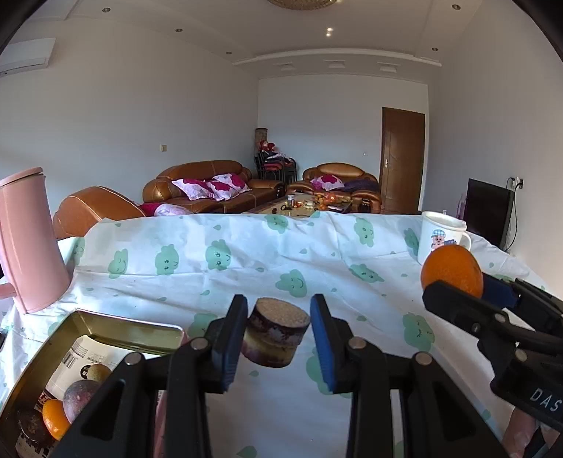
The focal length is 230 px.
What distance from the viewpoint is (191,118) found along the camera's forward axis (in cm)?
285.3

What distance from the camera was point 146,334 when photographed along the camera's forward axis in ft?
0.538

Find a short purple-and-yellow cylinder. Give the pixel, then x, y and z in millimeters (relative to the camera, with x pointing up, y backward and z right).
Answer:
(276, 333), at (-50, -101, -2)

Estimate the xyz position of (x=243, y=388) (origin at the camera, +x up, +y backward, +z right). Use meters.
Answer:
(-0.133, -0.153, -0.032)

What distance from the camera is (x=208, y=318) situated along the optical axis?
0.229 meters

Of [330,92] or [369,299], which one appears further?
[330,92]

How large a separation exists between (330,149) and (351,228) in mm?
4156

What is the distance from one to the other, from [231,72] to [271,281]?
4.382m

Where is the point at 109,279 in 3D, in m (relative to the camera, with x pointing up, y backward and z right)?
(-0.077, -0.280, -0.280)

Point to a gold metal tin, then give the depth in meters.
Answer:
(101, 325), 0.161 meters

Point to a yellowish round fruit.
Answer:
(97,371)

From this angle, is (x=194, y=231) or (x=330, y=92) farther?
(x=330, y=92)

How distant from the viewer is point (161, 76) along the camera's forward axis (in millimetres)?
2134

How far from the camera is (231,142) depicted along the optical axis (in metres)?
3.835

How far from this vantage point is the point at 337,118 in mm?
3974

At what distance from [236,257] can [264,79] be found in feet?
16.833

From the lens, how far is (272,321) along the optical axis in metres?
0.103

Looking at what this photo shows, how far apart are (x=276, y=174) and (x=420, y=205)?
2.921 metres

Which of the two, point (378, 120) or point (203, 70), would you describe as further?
point (378, 120)

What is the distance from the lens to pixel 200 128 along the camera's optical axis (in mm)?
3075

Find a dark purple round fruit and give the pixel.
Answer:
[81, 399]
